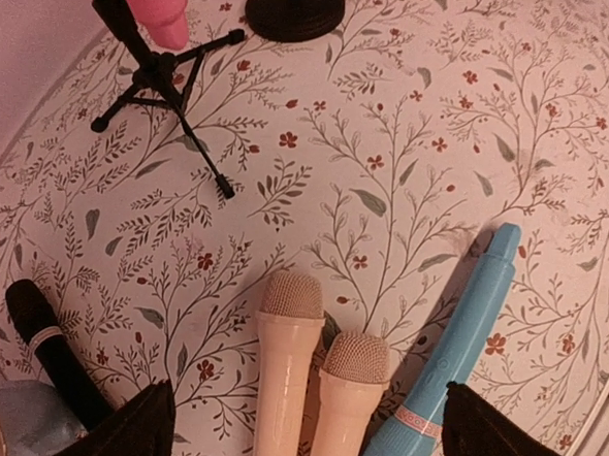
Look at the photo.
If I rotate the picture 90 degrees clockwise, is the gripper below or above the pink microphone at 158,6? -> below
A graduated filter darkens the photo progressively toward its bottom edge. Which of the pink microphone at 158,6 or the blue microphone at 398,451 gets darkened more? -> the blue microphone
If this photo were flipped left-to-right, would the black microphone at 32,314 appear to the right or left of the pink microphone at 158,6? -> right
If the left and right halves of the photo were swapped, would the part of the small tripod stand at 154,74 end up in the left half? -> no
To slide the black microphone at 32,314 horizontally in the image until it touches the blue microphone at 398,451, which way does the black microphone at 32,314 move, left or right? -> right
Would a sideways shift to the camera's right take the gripper away from or toward the blue microphone at 398,451? -> toward
